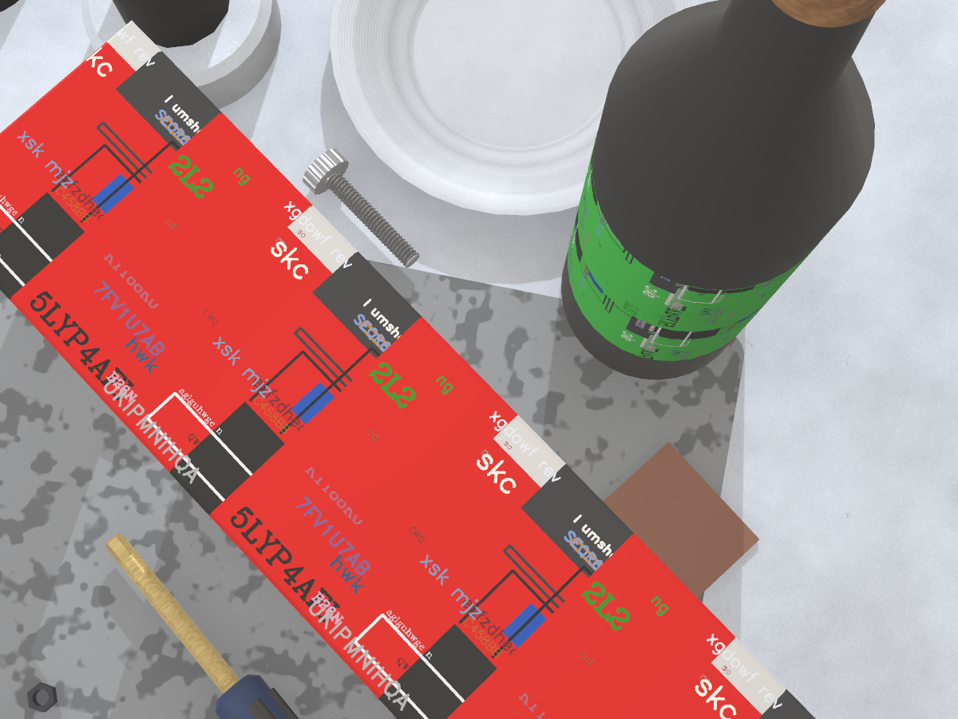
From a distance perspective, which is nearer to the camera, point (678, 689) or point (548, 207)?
point (678, 689)

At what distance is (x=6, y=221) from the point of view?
0.904ft

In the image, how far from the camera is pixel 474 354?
56.8 centimetres

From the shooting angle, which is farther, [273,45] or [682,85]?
[273,45]

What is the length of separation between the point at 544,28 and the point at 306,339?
0.353 meters

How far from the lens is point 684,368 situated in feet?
1.798

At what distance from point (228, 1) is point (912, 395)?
31.7 centimetres

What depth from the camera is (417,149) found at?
570 millimetres

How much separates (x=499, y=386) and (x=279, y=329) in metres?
0.298

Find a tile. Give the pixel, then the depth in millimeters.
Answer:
(682,519), 552 millimeters

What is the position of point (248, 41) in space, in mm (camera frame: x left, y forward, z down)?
(92, 558, -126)

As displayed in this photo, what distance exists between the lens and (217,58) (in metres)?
0.555

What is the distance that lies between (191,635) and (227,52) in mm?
228

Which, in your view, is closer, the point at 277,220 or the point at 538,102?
the point at 277,220

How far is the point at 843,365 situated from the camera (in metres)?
0.568

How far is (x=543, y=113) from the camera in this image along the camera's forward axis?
22.98 inches

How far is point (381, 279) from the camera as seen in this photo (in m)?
0.274

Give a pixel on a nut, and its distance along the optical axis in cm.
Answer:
(33, 699), 53.7 cm

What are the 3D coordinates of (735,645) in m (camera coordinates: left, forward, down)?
(-0.048, 0.261, 0.053)
